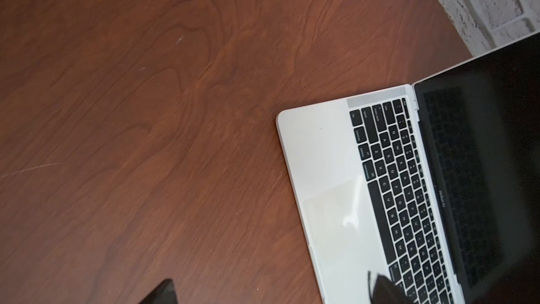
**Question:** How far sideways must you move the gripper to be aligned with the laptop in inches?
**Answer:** 9.0 inches right

